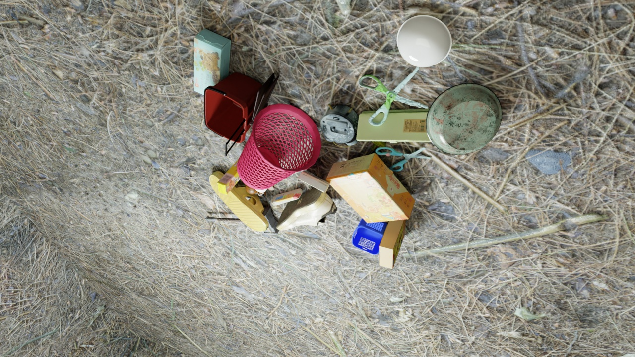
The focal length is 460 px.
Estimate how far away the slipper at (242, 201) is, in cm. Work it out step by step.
Edges: (214, 171), (267, 228)
Real size across the line of sight: about 25.7 cm
Size in pixels = sqrt((267 - 214)^2 + (228 - 171)^2) = 78 px
Depth = focal length * real size / size in pixels = 460 * 25.7 / 78 = 151.6 cm
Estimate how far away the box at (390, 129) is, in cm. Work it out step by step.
Edges: (357, 125), (426, 125)
Real size across the line of sight: about 15.8 cm
Size in pixels = 426 - 357 = 69 px
Depth = focal length * real size / size in pixels = 460 * 15.8 / 69 = 105.3 cm
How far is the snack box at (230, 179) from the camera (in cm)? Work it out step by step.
Edges: (236, 161), (221, 193)
Real size across the line of sight: about 10.5 cm
Size in pixels = sqrt((236 - 221)^2 + (193 - 161)^2) = 35 px
Depth = focal length * real size / size in pixels = 460 * 10.5 / 35 = 138.0 cm
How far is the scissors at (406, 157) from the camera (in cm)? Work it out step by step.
Edges: (378, 155), (427, 156)
Real size across the line of sight: about 12.0 cm
Size in pixels = sqrt((427 - 378)^2 + (156 - 155)^2) = 49 px
Depth = focal length * real size / size in pixels = 460 * 12.0 / 49 = 112.7 cm
